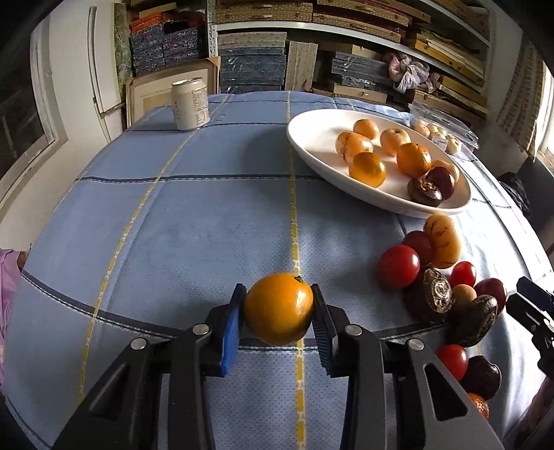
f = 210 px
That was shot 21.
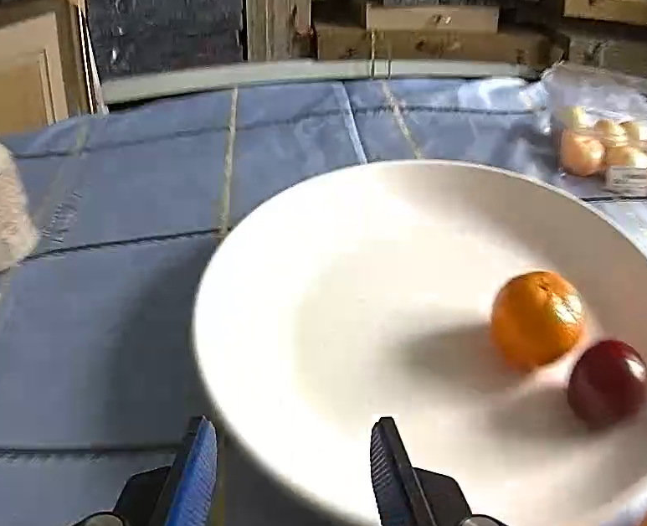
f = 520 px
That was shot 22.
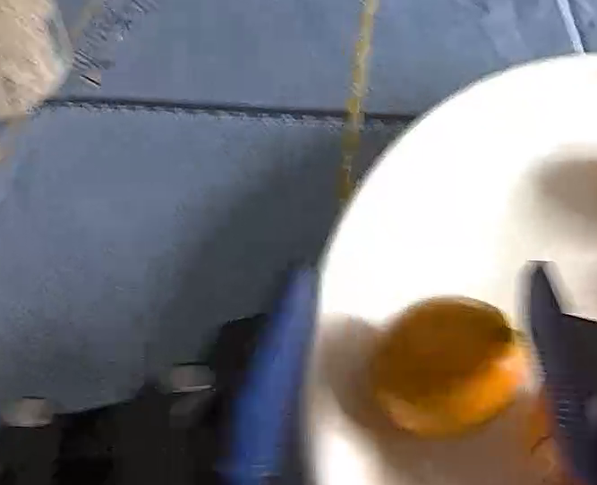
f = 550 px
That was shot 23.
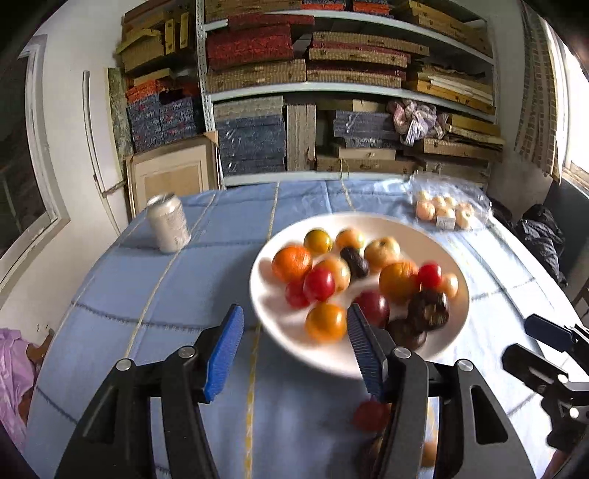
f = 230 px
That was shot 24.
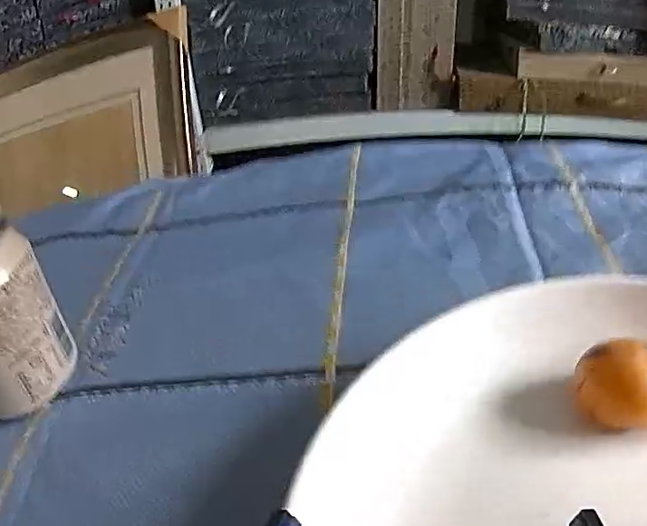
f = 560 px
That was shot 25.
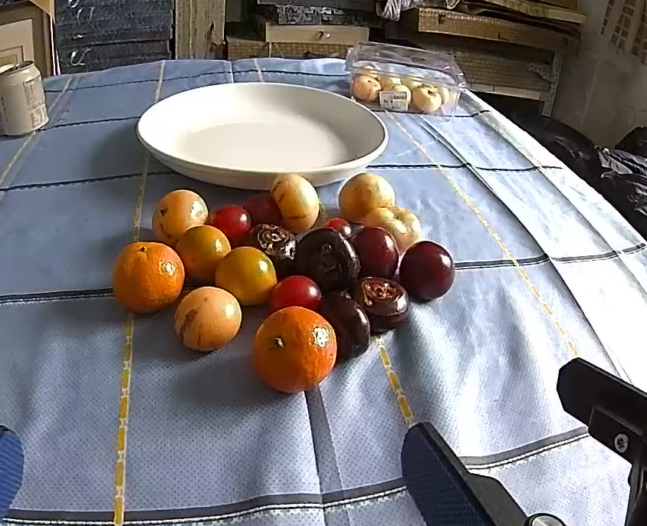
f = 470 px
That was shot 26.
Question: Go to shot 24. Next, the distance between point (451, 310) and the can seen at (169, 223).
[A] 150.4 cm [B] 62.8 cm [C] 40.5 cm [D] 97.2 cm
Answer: C

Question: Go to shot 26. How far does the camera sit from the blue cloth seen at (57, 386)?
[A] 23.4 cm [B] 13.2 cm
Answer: A

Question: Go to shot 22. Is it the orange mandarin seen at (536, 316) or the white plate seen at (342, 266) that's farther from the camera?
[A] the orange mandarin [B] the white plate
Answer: B

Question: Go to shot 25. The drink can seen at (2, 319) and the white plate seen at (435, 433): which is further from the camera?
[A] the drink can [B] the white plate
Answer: A

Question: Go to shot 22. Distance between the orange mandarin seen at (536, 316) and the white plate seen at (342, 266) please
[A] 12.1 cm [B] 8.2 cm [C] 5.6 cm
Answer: A

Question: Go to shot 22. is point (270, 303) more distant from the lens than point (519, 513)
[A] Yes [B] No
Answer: A

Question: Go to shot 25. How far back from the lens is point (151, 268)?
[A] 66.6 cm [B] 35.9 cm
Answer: B

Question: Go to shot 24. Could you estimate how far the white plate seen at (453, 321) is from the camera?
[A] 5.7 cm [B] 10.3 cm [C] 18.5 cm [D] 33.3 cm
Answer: C

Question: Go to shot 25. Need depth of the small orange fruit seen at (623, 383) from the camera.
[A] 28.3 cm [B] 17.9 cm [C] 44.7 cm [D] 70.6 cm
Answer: B

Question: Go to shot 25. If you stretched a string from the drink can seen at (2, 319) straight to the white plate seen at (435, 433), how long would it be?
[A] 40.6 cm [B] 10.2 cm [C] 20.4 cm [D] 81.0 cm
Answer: C

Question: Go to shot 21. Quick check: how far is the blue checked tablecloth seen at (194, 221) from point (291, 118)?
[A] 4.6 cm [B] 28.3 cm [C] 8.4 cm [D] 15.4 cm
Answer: B

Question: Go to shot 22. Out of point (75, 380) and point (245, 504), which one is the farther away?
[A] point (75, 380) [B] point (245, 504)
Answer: A

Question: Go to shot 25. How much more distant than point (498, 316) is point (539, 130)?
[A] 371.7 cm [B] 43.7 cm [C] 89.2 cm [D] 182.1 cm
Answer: C

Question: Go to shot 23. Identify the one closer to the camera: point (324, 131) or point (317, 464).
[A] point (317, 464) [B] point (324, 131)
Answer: A

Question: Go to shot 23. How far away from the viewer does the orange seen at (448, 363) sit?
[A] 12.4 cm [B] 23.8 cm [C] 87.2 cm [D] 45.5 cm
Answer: A

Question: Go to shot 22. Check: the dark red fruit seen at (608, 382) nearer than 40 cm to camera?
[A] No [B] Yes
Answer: B

